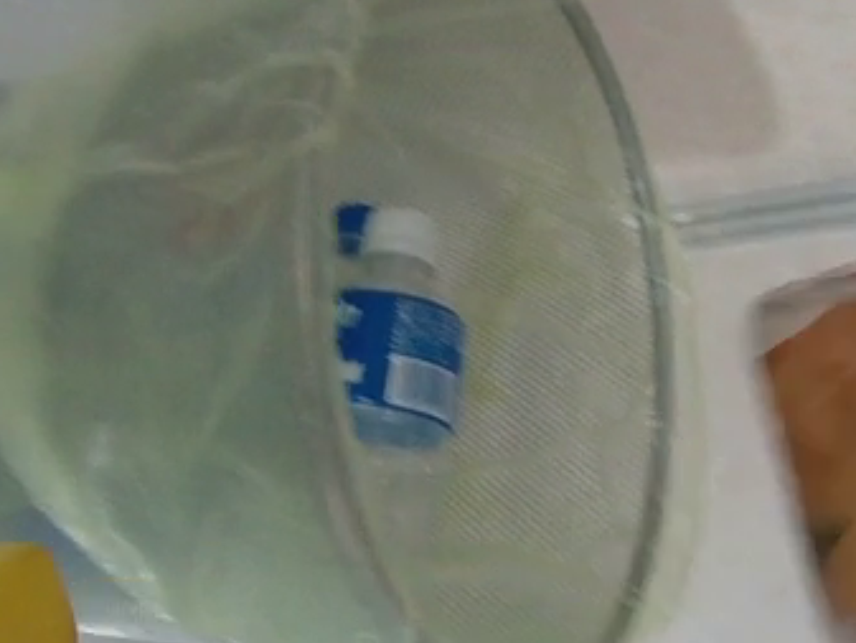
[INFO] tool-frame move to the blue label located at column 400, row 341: left 64 millimeters; down 124 millimeters; forward 241 millimeters
